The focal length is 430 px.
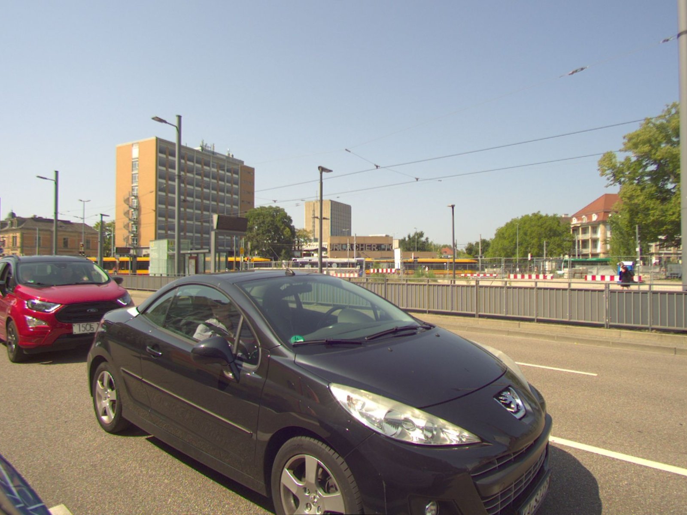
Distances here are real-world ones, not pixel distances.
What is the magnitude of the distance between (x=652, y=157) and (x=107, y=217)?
186ft

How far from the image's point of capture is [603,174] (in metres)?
53.9

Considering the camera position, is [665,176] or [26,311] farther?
[665,176]

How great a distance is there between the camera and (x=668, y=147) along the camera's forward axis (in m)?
48.3

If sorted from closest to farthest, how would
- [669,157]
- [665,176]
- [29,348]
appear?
1. [29,348]
2. [669,157]
3. [665,176]

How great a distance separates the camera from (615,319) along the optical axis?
29.0ft

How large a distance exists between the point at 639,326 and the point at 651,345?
713 millimetres

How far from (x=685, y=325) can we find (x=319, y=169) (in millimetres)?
10671

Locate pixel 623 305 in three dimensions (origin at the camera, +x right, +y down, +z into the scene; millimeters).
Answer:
(5711, 958, 8786)

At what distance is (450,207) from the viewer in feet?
74.5

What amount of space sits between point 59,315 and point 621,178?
62889 millimetres

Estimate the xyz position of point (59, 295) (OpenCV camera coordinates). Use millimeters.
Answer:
(-4247, 556, 6374)

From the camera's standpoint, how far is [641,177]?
55180 millimetres

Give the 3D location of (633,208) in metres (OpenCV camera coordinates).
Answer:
(35.31, -5.79, 52.30)

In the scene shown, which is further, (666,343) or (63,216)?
(63,216)

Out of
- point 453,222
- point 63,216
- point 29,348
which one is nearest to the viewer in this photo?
point 29,348

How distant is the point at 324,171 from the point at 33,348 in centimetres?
1038

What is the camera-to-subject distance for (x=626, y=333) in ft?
28.3

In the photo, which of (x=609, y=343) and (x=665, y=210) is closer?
(x=609, y=343)

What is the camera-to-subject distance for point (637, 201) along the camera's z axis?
172ft

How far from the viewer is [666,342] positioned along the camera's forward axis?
26.6 ft

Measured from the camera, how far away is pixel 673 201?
1862 inches

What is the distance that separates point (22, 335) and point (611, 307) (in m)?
10.5
